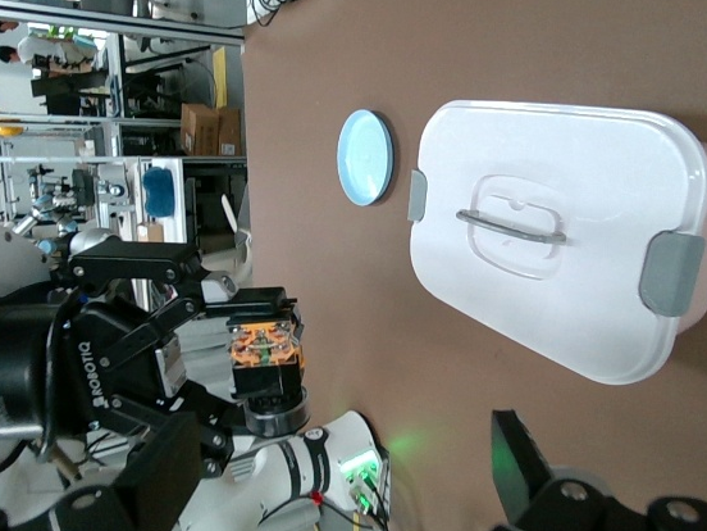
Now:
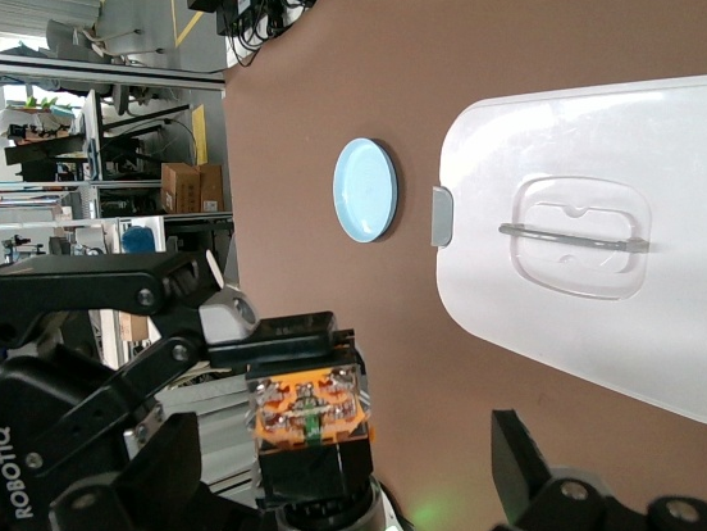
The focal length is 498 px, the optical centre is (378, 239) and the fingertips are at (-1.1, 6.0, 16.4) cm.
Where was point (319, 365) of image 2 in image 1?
[269, 319]
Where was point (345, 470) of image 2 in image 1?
[282, 381]
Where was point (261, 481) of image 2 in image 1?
[234, 383]
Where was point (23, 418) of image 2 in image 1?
[98, 337]
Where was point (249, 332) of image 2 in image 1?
[230, 297]
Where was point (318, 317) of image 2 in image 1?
[272, 290]
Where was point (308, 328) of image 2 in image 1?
[264, 298]
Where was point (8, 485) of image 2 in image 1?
[88, 375]
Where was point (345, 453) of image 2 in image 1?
[283, 371]
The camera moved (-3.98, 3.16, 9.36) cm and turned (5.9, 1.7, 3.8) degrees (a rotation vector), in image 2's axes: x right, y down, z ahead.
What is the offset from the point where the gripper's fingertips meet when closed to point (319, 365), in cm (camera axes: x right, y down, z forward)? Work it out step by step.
In image 1: (269, 319)
Lens distortion: small
Without the rotation = (269, 319) rotated by (-5.9, -1.7, -3.8) degrees = (258, 381)
Parallax in x = 258 − 319 = -61 px
Pixels from centre = 258 − 378 = -120 px
Depth = (focal length × move right − pixels from centre × move ahead) / parallax = (498 × (-3.98) − (-120) × 9.36) / (-61) = (-1982.04 − (-1123.2)) / (-61) = -858.84 / (-61) = 14.1 cm
Right of the camera = (x − centre x) × depth / focal length = (319 − 378) × 14.1 / 498 = -1.7 cm
Down from the camera = (y − centre y) × depth / focal length = (365 − 239) × 14.1 / 498 = 3.6 cm
From the fingertips = (right, down, depth) − fingertips = (-1.7, 3.6, 14.1) − (-1.1, 6.0, 16.4) = (-0.6, -2.4, -2.3) cm
Between the fingers? no
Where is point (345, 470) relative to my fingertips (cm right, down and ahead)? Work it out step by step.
In image 1: (282, 381)
Lens distortion: small
Without the rotation = (282, 381) rotated by (-5.9, -1.7, -3.8) degrees = (275, 446)
Parallax in x = 275 − 345 = -70 px
Pixels from centre = 275 − 378 = -103 px
Depth = (focal length × move right − pixels from centre × move ahead) / parallax = (498 × (-3.98) − (-103) × 9.36) / (-70) = (-1982.04 − (-964.08)) / (-70) = -1017.96 / (-70) = 14.5 cm
Right of the camera = (x − centre x) × depth / focal length = (345 − 378) × 14.5 / 498 = -1.0 cm
Down from the camera = (y − centre y) × depth / focal length = (470 − 239) × 14.5 / 498 = 6.7 cm
From the fingertips = (right, down, depth) − fingertips = (-1.0, 6.7, 14.5) − (-1.1, 6.0, 16.4) = (0.1, 0.7, -1.9) cm
Between the fingers? yes
